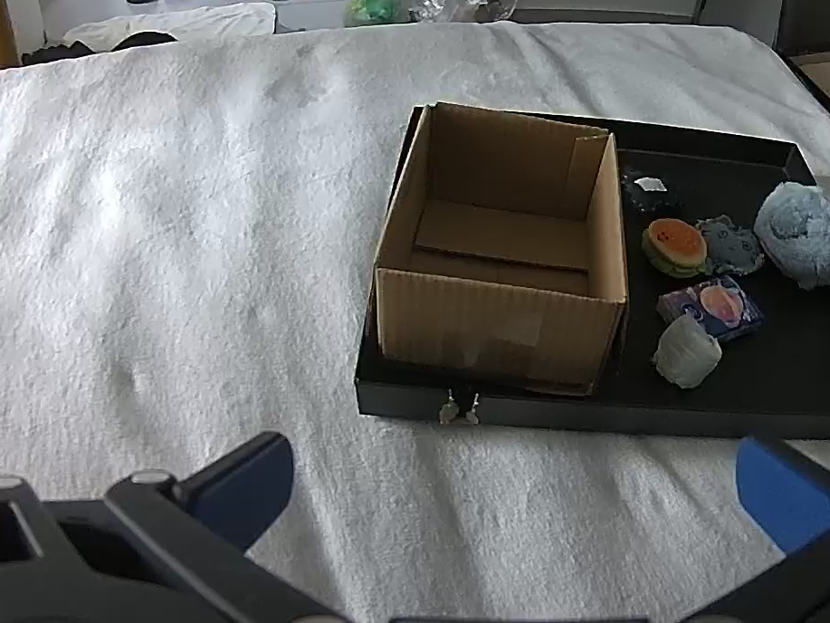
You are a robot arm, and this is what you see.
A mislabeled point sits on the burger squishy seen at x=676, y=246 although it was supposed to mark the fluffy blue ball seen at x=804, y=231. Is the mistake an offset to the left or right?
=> left
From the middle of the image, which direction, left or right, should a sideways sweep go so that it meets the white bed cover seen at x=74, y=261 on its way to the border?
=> left
